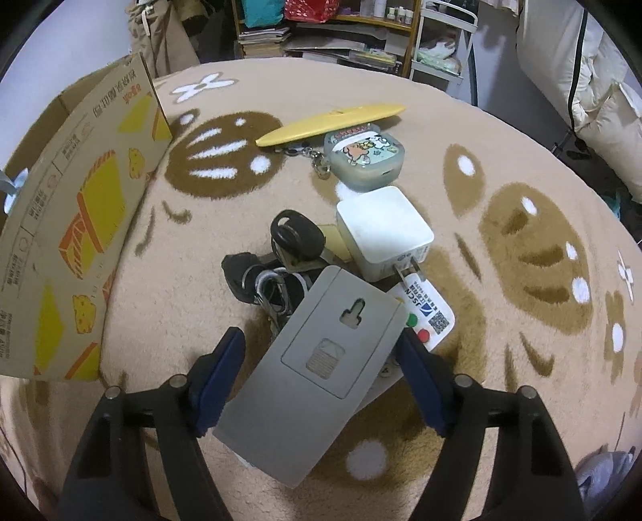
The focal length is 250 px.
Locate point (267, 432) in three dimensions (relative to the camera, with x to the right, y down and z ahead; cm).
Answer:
(-2.2, 7.0, 8.5)

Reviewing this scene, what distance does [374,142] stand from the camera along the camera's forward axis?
0.16 meters

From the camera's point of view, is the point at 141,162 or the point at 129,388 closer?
the point at 129,388

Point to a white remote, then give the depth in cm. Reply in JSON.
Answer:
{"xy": [429, 317], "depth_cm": 12.2}

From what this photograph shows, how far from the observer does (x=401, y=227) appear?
13.4 centimetres

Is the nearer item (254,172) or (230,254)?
(230,254)

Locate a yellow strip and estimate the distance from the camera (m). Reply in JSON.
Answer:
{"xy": [329, 122], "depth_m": 0.172}

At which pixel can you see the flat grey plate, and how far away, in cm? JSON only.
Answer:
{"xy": [317, 373], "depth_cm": 9.9}

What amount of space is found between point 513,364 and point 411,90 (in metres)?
0.33

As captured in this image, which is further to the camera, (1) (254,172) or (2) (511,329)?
(1) (254,172)

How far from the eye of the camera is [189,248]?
0.500 feet

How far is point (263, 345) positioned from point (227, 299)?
1.38 inches

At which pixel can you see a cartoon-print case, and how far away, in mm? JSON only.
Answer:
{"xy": [361, 156], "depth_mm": 157}

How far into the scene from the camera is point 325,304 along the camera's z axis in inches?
4.45

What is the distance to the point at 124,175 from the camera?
14.0 cm

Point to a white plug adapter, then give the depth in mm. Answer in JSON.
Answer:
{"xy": [381, 237], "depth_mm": 132}

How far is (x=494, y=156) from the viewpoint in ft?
0.66

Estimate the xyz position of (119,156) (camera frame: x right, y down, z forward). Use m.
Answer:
(-0.150, -0.083, 0.127)

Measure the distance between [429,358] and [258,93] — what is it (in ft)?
0.97

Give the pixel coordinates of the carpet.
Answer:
(522, 160)

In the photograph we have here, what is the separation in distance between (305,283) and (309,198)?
7.1 cm

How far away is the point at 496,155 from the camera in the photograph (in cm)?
20.3

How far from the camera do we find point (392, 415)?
11.6 centimetres
